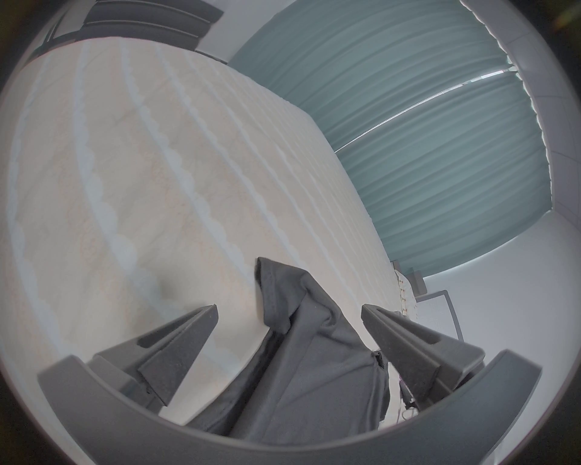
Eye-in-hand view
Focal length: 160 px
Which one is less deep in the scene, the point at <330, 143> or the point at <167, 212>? The point at <167, 212>
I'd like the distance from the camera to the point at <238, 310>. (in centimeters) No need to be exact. 13 centimeters
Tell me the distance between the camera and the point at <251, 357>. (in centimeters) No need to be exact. 12 centimeters
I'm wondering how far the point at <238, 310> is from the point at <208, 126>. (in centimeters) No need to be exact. 24 centimeters
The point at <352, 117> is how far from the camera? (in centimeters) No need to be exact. 110 centimeters
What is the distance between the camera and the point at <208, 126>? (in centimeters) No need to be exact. 18 centimeters
